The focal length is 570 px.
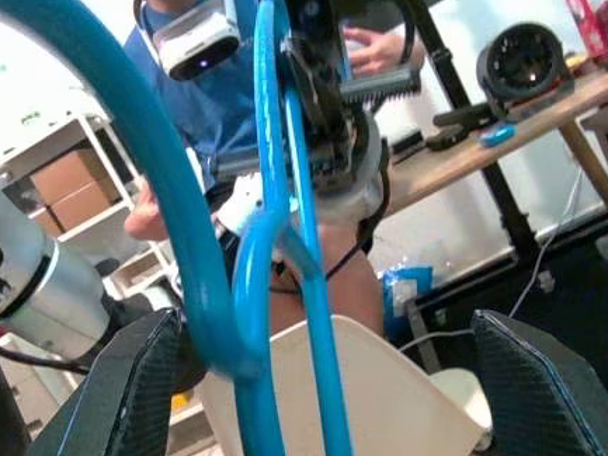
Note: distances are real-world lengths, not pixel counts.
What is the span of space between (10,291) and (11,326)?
29 millimetres

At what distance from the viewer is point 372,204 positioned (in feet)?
1.140

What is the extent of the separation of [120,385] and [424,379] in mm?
714

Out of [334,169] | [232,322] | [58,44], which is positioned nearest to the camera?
[58,44]

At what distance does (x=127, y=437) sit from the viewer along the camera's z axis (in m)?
0.074

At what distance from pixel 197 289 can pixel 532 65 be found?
1181 millimetres

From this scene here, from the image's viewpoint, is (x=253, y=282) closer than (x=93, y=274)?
Yes

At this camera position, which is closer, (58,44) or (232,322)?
(58,44)

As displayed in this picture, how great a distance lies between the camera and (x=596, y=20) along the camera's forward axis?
1173mm

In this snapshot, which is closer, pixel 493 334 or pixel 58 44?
pixel 58 44

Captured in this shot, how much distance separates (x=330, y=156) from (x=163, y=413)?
20.8 centimetres

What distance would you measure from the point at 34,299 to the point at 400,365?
507 millimetres

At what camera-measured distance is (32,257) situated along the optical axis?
32.7 cm

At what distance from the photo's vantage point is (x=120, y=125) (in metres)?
0.073

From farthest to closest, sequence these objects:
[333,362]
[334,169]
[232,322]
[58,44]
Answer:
[334,169]
[333,362]
[232,322]
[58,44]

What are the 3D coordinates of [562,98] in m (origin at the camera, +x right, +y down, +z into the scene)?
(0.485, -0.242, 1.093)

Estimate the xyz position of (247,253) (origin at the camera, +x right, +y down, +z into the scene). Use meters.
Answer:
(-0.011, 0.005, 0.111)

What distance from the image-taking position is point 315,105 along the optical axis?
0.244 metres

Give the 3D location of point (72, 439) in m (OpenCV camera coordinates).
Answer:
(-0.030, 0.027, 0.071)

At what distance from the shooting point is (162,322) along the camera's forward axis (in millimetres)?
92

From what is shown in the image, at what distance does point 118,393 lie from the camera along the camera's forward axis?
0.256ft

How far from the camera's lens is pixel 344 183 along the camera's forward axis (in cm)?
30.5
